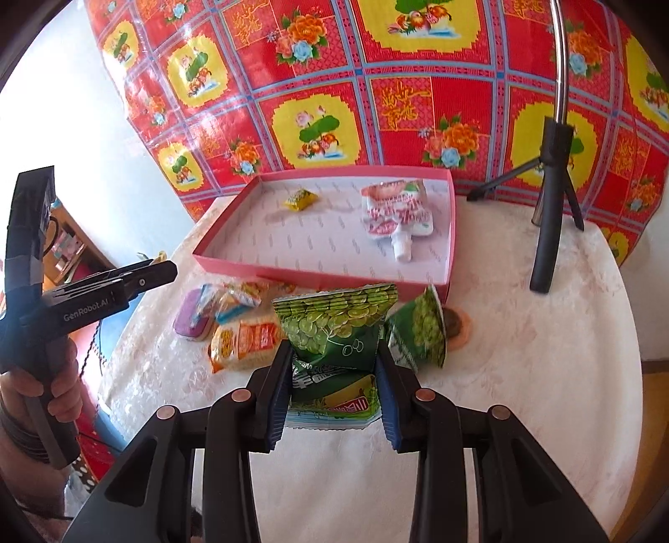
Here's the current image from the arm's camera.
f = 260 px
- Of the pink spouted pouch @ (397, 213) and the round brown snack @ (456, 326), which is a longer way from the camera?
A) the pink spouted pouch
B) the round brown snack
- A)
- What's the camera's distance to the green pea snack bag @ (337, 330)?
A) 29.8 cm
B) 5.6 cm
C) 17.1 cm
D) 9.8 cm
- D)
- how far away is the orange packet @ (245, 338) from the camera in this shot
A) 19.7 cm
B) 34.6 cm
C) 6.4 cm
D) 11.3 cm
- A)
